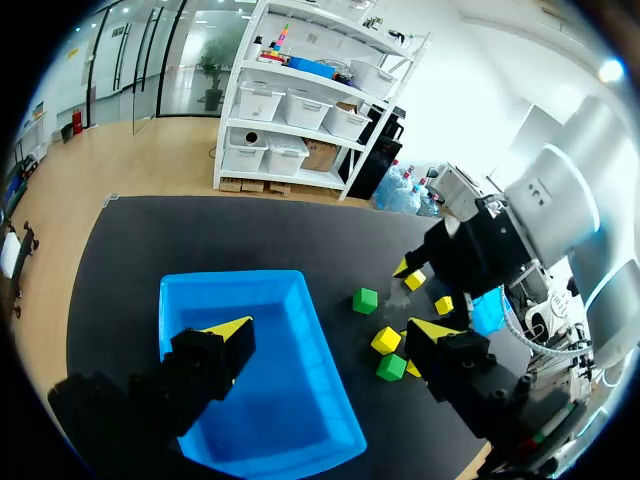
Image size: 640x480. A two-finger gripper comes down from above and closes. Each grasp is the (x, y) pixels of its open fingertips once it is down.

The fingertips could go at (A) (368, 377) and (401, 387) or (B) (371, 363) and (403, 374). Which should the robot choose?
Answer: B

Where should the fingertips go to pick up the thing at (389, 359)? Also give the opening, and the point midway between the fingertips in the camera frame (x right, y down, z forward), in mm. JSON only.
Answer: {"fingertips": [[368, 362], [405, 379]], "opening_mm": 74, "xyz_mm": [87, 192, 268]}

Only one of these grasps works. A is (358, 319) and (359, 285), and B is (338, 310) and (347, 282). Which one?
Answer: A

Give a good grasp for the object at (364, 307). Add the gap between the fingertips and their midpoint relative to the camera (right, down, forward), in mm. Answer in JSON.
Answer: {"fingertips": [[355, 287], [362, 318]], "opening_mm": 58, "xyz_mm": [48, 97, 337]}

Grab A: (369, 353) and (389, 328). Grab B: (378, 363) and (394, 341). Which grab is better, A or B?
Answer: A

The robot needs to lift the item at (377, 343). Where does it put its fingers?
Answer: [[370, 332], [394, 352]]

